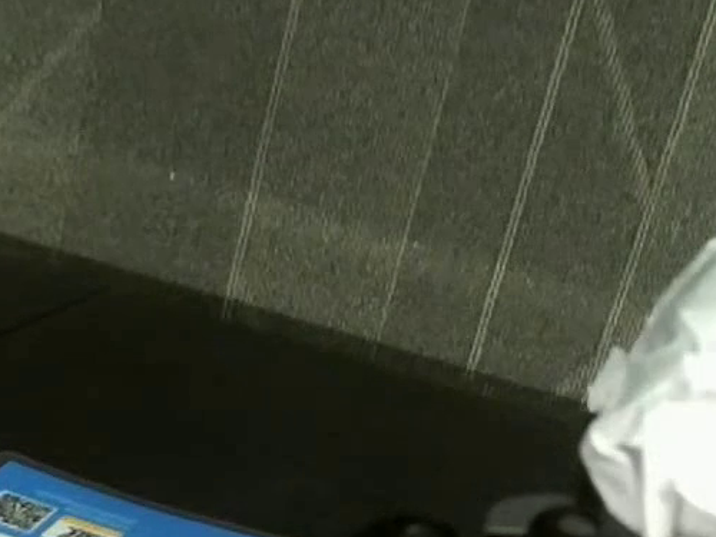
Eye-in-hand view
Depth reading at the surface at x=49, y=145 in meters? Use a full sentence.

The estimated depth of the surface at x=49, y=145 from the camera is 0.991 metres.

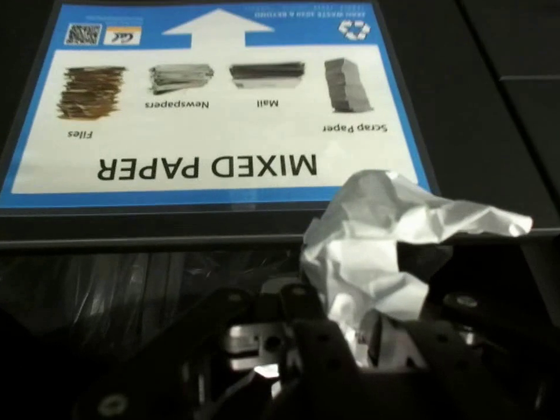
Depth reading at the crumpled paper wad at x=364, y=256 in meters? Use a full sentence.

The estimated depth of the crumpled paper wad at x=364, y=256 from the camera is 0.140 metres.

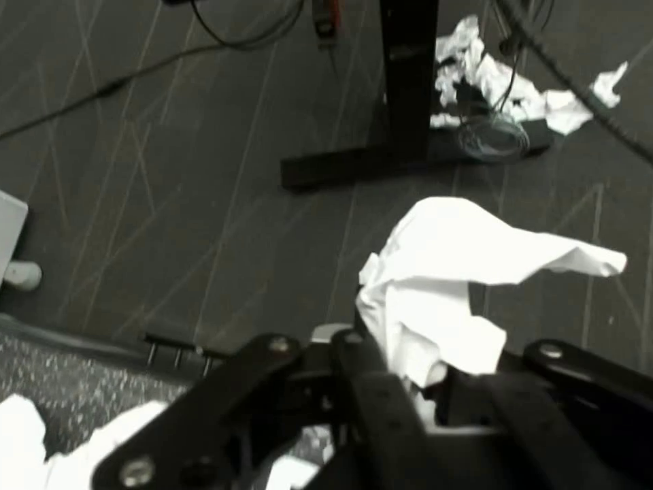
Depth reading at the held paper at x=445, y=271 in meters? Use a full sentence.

The estimated depth of the held paper at x=445, y=271 from the camera is 0.137 metres.

